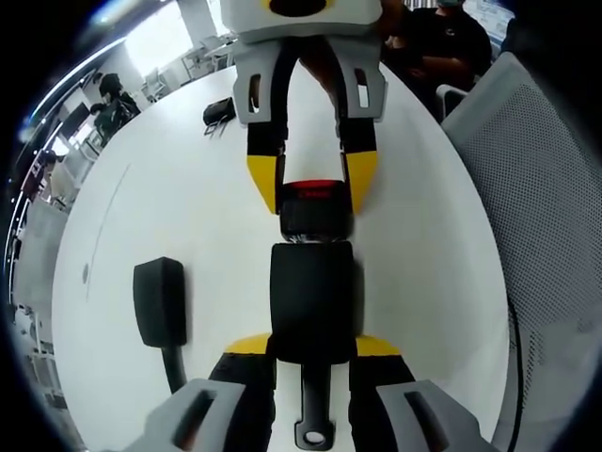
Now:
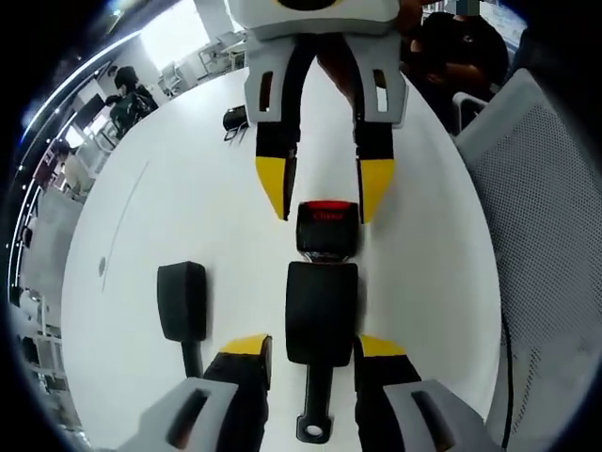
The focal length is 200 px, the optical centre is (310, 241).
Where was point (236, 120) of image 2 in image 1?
[216, 114]
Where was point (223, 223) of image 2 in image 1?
[202, 217]
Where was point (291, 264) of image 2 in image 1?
[274, 247]
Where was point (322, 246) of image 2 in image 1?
[309, 228]
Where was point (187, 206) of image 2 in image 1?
[167, 204]
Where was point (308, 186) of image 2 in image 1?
[294, 171]
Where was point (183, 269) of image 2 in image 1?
[159, 266]
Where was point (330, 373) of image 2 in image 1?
[328, 372]
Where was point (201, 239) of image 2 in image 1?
[180, 236]
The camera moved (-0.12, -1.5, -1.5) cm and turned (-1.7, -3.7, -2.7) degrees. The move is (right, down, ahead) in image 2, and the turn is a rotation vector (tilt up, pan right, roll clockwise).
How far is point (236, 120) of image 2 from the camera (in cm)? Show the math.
In image 1: (216, 114)
Lens distortion: too large to triangulate
Depth by eye ≈ 25.1 cm
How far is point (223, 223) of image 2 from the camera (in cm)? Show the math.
In image 1: (202, 217)
Lens distortion: too large to triangulate
Depth by eye ≈ 19.9 cm
